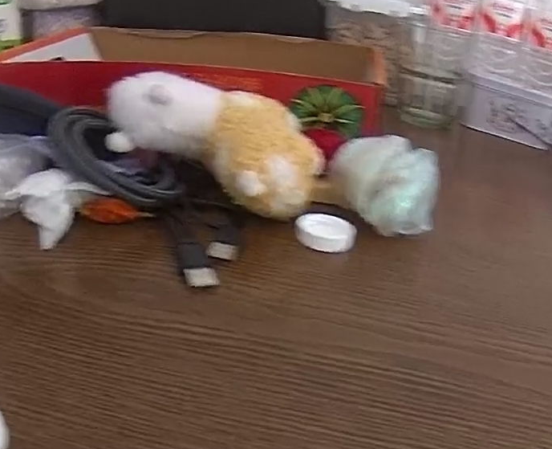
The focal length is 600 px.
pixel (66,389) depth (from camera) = 21.0 cm.
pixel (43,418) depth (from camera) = 19.6 cm.
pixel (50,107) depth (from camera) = 34.6 cm.
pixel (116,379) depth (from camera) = 22.0 cm.
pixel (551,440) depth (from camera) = 21.3 cm.
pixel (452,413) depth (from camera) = 22.3 cm.
